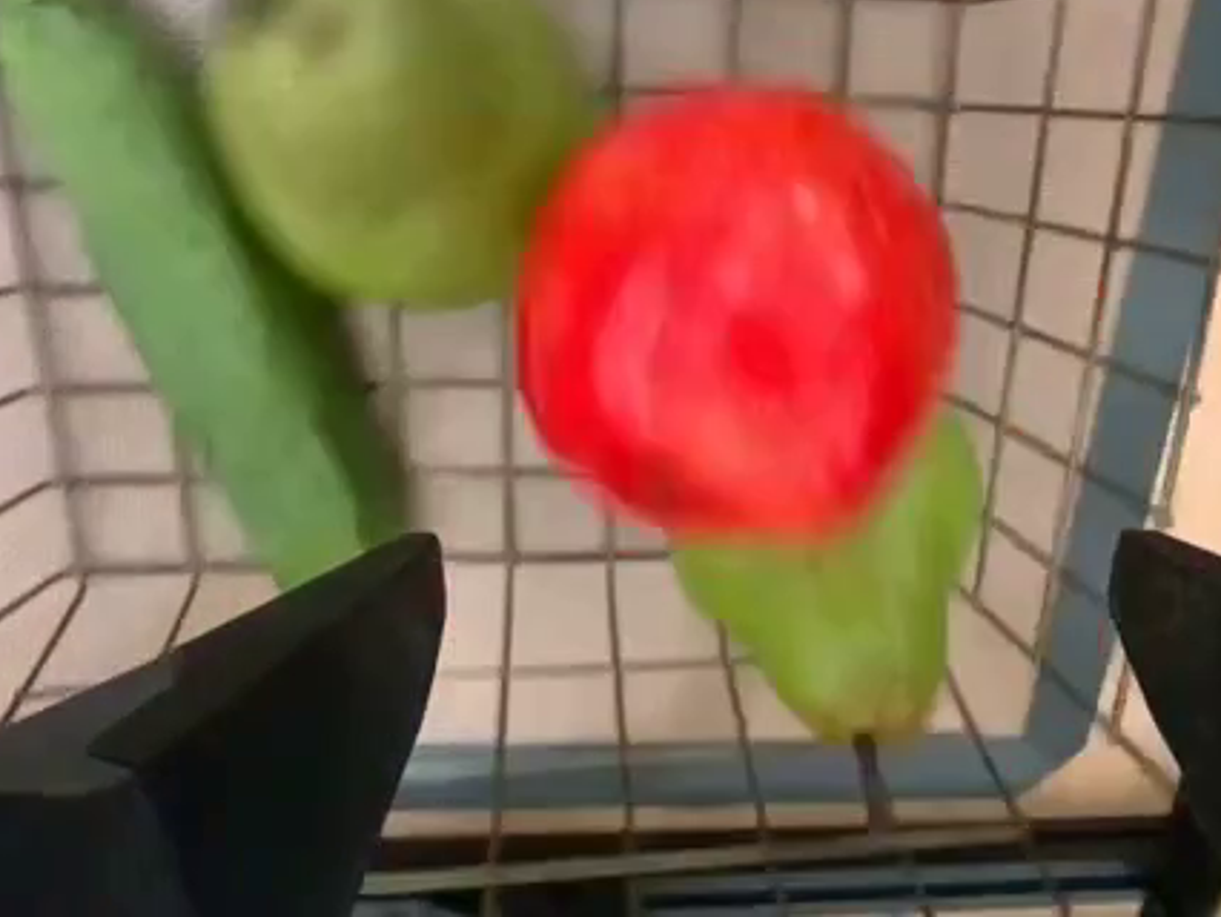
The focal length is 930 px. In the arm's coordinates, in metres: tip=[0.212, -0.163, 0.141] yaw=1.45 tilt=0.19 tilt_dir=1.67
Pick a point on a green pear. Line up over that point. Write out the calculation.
Green pear: pixel (394, 84)
Going straight down, the gripper lands at: (631, 319)
Offset right in the image ~ -0.048 m
Offset up in the image ~ 0.057 m
Image right, in the arm's axes = (cos(yaw), sin(yaw)) = (cos(1.45), sin(1.45)) = (0.121, 0.993)
Image up, in the arm's axes = (-sin(yaw), cos(yaw)) = (-0.993, 0.121)
Move = offset right * image right + offset up * image up = -0.048 * (0.121, 0.993) + 0.057 * (-0.993, 0.121) = (-0.062, -0.041) m
Target = tip + move = (0.212, -0.163) + (-0.062, -0.041) = (0.150, -0.204) m
Distance to move = sqrt((-0.062)**2 + (-0.041)**2) = 0.074 m
Lined up before the move (within 0.02 m)? 0.074 >= 0.02, so no
